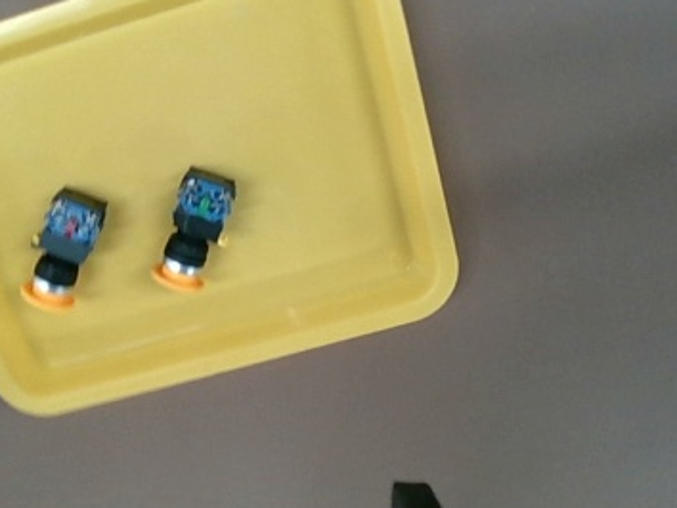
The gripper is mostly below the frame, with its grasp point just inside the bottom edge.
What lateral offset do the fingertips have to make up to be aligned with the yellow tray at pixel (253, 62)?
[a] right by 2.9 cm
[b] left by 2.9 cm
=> [a]
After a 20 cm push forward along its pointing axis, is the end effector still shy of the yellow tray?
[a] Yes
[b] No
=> [a]
